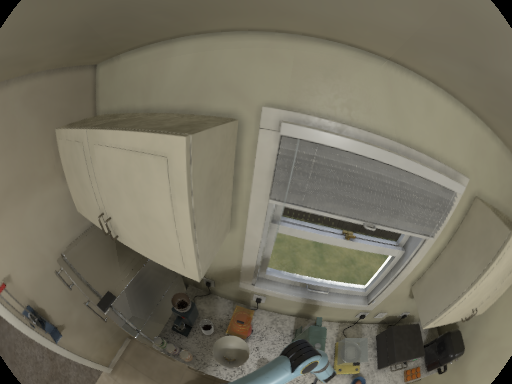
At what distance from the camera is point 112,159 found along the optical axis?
41.1 centimetres

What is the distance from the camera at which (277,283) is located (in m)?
1.014

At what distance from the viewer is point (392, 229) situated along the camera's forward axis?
571 mm

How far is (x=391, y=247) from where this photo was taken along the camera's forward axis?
28.81 inches

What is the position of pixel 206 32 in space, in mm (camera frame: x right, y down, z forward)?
(-174, -562, 455)

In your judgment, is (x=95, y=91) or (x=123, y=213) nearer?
(x=123, y=213)

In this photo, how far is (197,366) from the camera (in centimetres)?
70.2

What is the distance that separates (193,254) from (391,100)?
79.1 cm

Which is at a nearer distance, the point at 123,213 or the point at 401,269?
the point at 123,213

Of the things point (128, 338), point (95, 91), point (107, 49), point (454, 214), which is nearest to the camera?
point (107, 49)

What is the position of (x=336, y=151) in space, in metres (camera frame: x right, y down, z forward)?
(0.251, -0.126, 0.524)

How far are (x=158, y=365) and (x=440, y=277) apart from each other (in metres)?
2.452

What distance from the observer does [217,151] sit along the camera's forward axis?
490 mm

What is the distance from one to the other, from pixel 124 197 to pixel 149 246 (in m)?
0.197

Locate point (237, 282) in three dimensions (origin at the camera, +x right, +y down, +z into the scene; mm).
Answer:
(-117, 571, 1055)

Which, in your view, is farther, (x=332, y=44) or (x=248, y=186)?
(x=248, y=186)

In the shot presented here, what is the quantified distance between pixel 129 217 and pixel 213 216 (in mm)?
295

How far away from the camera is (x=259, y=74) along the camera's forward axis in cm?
51.0

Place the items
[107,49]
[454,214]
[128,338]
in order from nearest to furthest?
[107,49] → [454,214] → [128,338]

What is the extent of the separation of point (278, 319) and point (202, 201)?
3.649 ft

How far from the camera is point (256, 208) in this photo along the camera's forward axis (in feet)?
2.403

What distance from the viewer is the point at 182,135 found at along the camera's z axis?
0.332 m

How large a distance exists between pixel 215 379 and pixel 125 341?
103.3 centimetres
